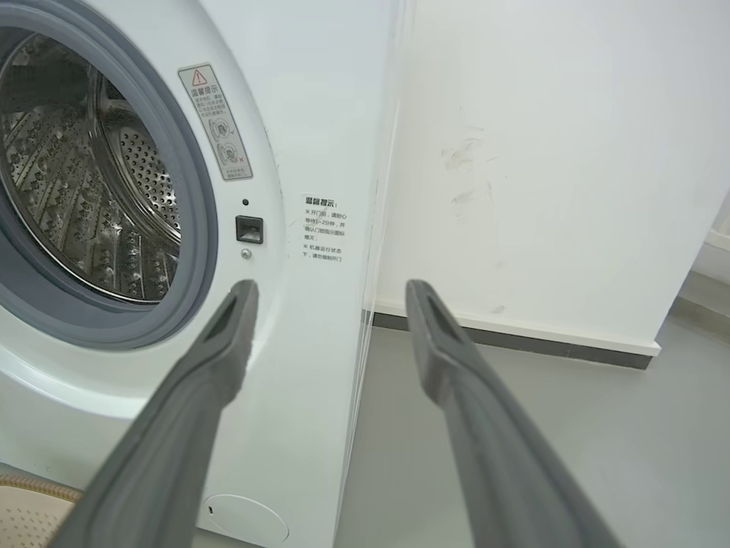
Identify the one closer to the camera: the spot at column 122, row 77 or the spot at column 218, row 343.
The spot at column 218, row 343.

Could you work out the distance between the spot at column 87, row 354 and the spot at column 560, row 154?
About 878 mm.

From the camera, how far is the spot at column 87, row 354?
About 396 mm.

